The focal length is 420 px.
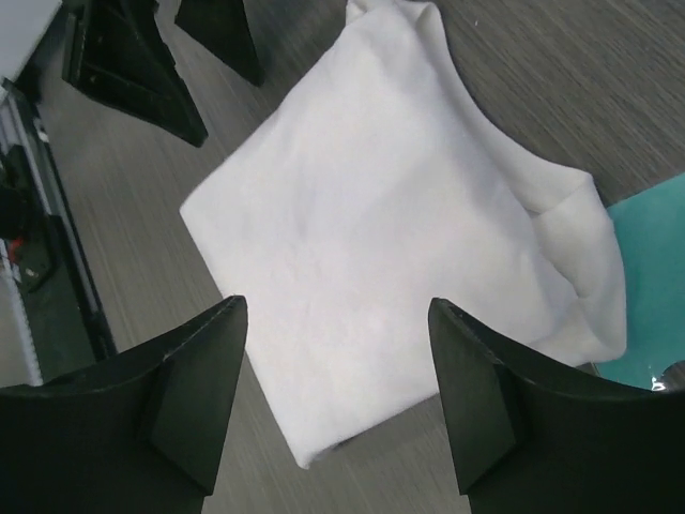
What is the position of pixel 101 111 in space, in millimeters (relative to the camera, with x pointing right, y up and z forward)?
(-281, 167, 480)

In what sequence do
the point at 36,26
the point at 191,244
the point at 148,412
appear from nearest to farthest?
the point at 148,412, the point at 191,244, the point at 36,26

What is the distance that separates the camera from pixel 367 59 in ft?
0.836

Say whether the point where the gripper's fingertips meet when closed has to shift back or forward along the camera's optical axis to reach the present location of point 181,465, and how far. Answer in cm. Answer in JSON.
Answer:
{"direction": "back", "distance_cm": 5.7}

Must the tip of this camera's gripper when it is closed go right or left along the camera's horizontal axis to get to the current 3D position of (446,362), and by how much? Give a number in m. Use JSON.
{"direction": "right", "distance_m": 0.034}

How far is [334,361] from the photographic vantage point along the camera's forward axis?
0.838ft

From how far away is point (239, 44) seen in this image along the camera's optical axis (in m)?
0.327

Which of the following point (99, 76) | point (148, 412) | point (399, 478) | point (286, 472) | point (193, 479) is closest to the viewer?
point (148, 412)

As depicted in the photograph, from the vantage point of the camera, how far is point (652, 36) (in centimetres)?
21.7

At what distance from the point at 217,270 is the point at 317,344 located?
0.331ft

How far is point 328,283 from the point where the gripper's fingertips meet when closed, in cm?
11.6

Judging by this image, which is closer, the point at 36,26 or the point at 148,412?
the point at 148,412

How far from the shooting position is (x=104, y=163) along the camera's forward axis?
47.2cm

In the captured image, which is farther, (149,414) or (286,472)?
(286,472)

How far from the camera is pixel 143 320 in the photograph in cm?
42.0

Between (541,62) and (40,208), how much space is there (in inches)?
21.78

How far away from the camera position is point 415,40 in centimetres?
25.8

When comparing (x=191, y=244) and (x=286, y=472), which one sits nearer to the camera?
(x=286, y=472)

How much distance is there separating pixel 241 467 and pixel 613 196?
0.332m

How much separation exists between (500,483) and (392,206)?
0.177m

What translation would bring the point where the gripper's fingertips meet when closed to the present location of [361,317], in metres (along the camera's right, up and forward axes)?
(0.013, -0.019, 0.102)

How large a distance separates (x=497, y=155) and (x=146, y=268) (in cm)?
34.7

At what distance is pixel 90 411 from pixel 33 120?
646 millimetres

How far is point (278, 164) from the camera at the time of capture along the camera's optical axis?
292 millimetres

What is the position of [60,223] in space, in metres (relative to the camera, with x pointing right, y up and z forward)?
(-0.340, 0.040, 0.497)

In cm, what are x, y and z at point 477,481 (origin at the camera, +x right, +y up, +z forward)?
(3.2, -5.3, 9.8)

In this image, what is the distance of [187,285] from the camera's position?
38.9 cm
